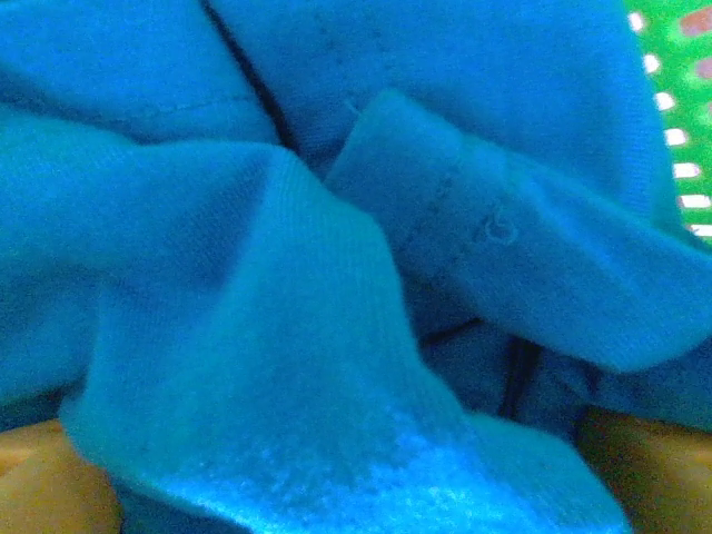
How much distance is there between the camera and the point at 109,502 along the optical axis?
80 millimetres

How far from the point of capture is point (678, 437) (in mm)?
73

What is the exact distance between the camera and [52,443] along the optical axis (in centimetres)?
7.2

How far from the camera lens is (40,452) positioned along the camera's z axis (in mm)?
69

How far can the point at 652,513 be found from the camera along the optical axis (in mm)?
70

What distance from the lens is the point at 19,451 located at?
70 mm

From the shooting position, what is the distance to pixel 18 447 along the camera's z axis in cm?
7.1

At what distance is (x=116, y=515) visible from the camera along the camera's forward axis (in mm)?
82

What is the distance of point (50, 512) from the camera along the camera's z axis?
66mm
